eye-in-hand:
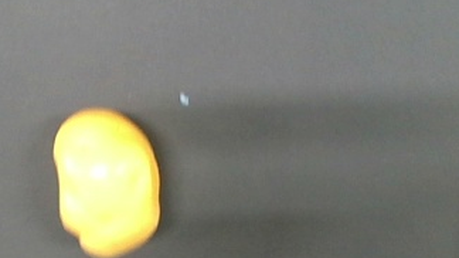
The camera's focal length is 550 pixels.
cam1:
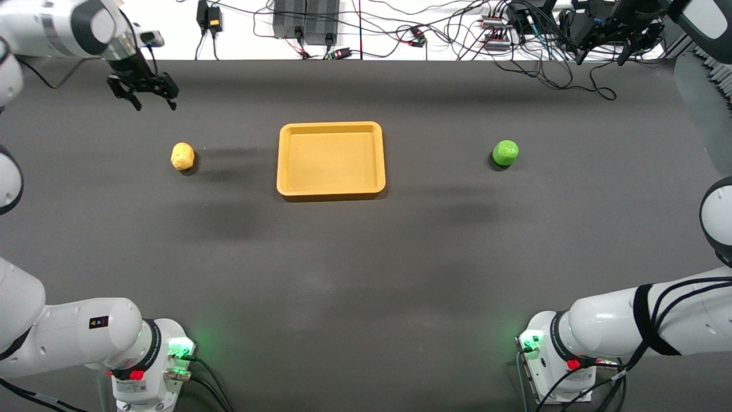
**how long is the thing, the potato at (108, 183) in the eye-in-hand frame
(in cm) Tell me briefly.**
close to 9.6 centimeters

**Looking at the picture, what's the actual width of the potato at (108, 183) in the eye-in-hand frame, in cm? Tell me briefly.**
6.3 centimeters, roughly.

